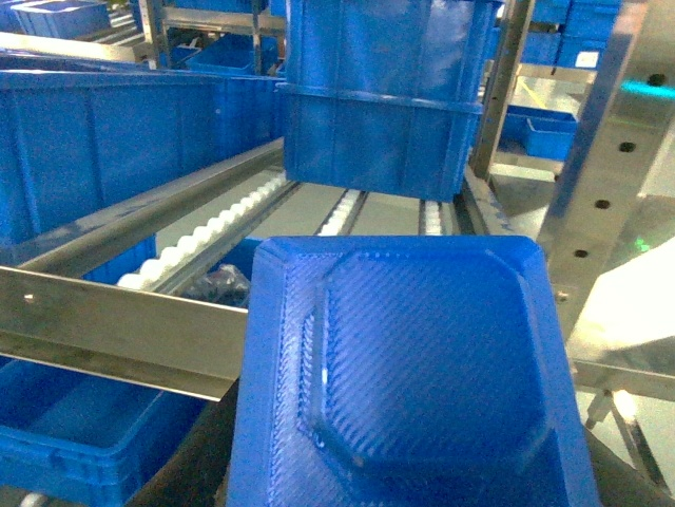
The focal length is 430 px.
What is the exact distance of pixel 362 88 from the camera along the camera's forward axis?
71.9 cm

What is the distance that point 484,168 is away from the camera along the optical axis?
1.005 m

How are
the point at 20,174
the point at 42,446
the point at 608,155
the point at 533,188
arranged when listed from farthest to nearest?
the point at 533,188, the point at 42,446, the point at 20,174, the point at 608,155

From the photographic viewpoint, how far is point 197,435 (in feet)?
0.237

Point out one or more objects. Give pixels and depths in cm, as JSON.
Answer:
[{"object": "bottom shelf", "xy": [117, 318], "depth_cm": 36.1}]

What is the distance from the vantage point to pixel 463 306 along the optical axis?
0.065 metres

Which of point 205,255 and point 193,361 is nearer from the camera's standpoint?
point 193,361

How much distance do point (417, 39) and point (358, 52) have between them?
0.315ft

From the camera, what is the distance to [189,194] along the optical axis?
2.059ft

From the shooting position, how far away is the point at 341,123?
2.485 feet

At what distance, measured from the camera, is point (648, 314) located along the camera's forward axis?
1.943 ft

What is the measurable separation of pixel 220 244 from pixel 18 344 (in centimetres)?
23.5

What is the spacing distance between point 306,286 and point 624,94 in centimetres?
34.7

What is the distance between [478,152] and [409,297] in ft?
3.297

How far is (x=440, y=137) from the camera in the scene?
0.741 meters

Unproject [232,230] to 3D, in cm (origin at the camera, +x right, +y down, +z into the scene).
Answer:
(-16.2, -4.7, 59.8)

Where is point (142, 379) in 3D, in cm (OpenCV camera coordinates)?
(-18.8, 10.6, 38.8)

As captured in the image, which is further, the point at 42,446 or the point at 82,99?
the point at 42,446
